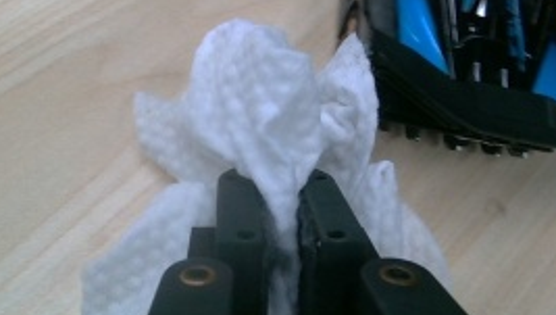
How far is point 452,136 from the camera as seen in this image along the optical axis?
0.423 ft

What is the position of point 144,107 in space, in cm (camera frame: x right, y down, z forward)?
(-3.6, -1.4, 12.1)

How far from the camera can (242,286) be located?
0.069m

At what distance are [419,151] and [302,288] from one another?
0.071 metres

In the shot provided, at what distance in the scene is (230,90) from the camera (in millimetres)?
89

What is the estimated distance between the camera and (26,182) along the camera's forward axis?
0.109 metres

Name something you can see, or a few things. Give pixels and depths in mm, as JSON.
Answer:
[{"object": "crumpled white wipe", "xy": [257, 113], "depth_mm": 86}]

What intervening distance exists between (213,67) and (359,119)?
0.032 metres

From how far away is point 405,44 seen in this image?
105 mm

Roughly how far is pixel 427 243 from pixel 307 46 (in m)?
0.068

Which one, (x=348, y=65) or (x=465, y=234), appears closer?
(x=348, y=65)

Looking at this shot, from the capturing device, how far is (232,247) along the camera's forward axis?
68 mm

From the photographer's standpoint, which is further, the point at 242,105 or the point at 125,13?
the point at 125,13

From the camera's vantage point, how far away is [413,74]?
10.3cm

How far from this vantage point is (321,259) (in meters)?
0.068

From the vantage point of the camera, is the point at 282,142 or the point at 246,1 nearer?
the point at 282,142

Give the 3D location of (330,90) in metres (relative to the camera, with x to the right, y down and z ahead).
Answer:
(0.011, -0.014, 0.098)

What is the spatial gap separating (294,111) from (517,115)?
5.3 cm
